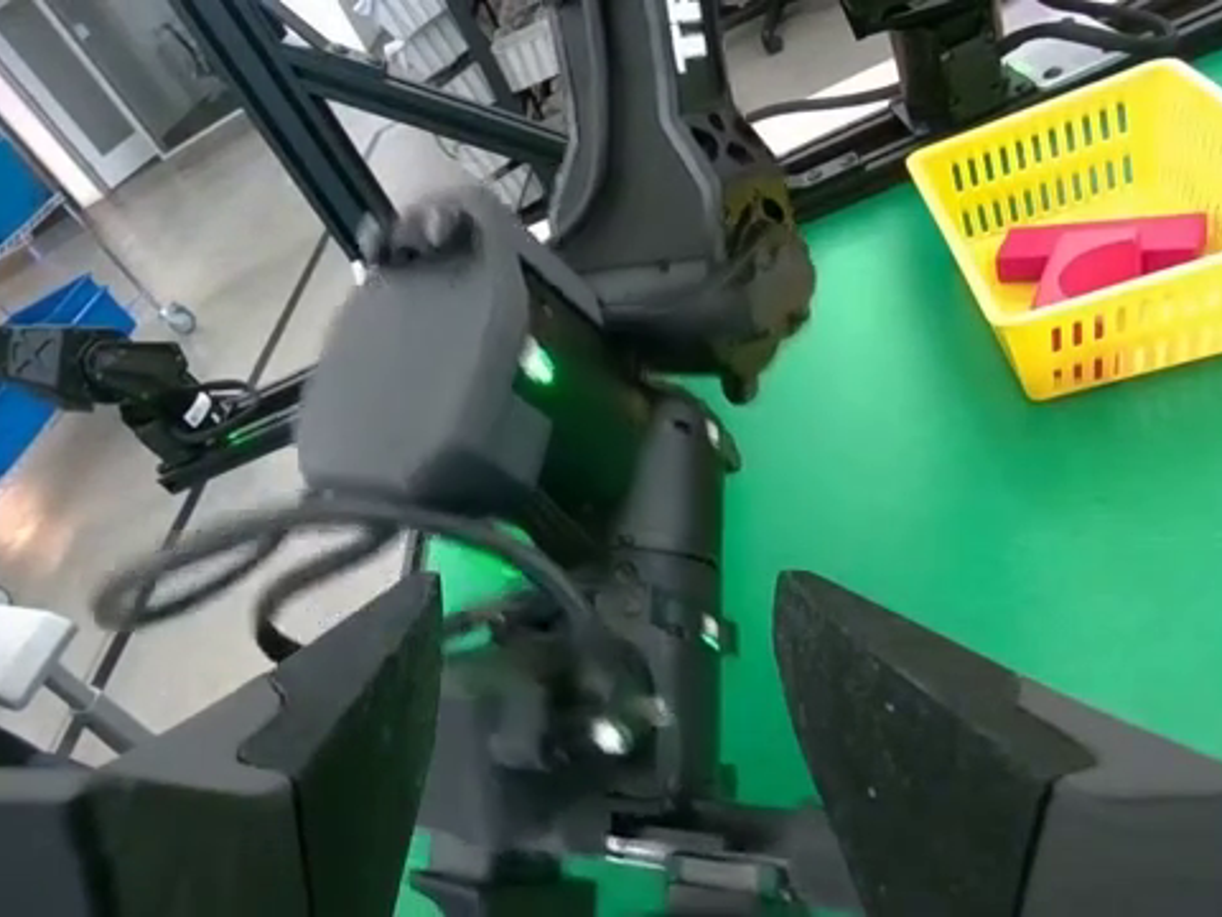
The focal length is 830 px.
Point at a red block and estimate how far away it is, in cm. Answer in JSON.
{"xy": [1095, 258], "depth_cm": 33.3}
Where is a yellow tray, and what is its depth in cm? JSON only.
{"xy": [1146, 143], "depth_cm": 37.2}
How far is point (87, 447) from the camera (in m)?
2.943
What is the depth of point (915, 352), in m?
0.384
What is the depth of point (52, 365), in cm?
57.2
